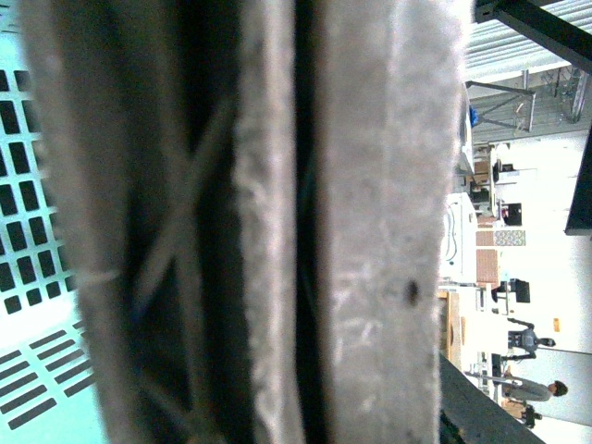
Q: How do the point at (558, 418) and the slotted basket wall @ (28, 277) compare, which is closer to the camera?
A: The point at (558, 418)
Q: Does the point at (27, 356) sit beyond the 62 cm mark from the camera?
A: No
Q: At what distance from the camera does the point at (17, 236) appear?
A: ~25.9 cm
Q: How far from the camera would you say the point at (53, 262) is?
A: ~28.0 cm
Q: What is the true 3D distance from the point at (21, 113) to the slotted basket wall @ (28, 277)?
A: ~11.6 cm
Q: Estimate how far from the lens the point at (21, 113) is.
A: ~24.6 cm
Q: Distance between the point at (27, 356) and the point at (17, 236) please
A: ~8.4 cm
